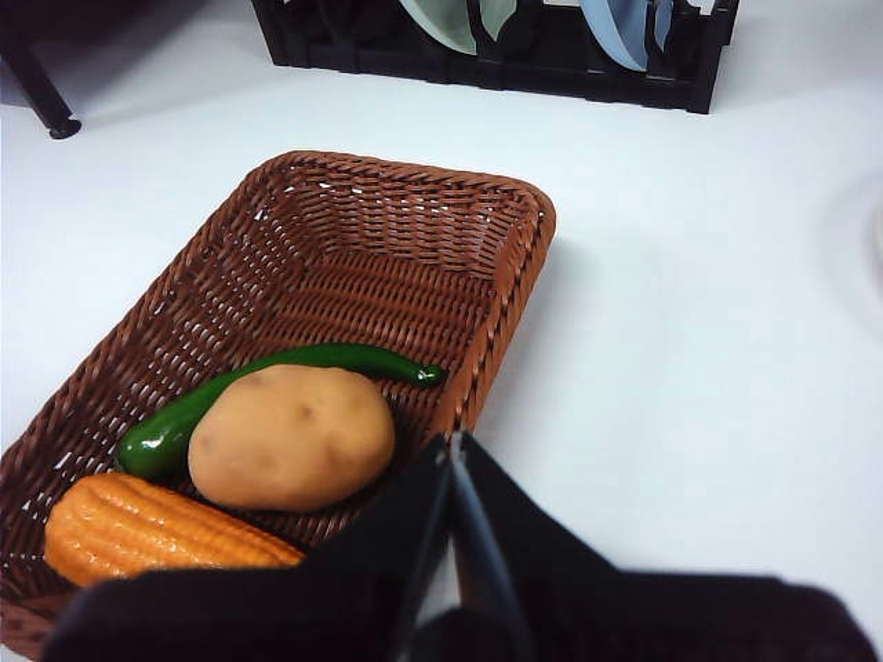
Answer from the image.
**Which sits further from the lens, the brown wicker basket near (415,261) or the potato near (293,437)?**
It's the brown wicker basket.

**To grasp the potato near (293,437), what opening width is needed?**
roughly 8.5 centimetres

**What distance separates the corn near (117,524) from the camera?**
Maybe 25.2 centimetres.

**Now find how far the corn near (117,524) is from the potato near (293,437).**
Just about 7.7 centimetres.

